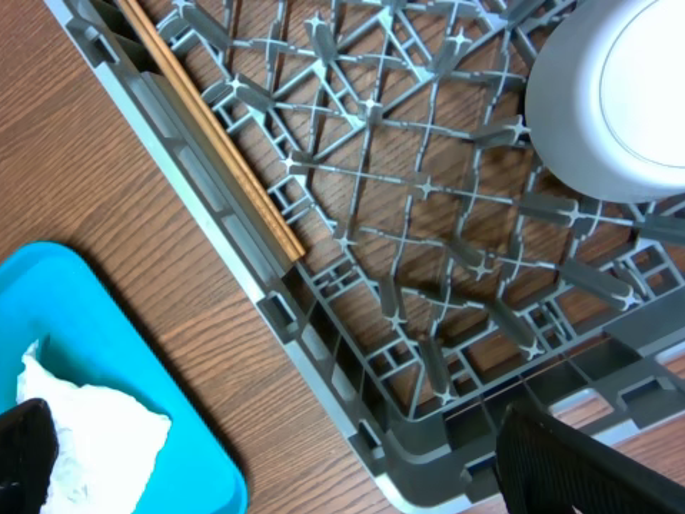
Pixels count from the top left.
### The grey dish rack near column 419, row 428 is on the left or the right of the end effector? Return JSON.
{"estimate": "right"}

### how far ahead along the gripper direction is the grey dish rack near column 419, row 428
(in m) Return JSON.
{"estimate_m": 0.182}

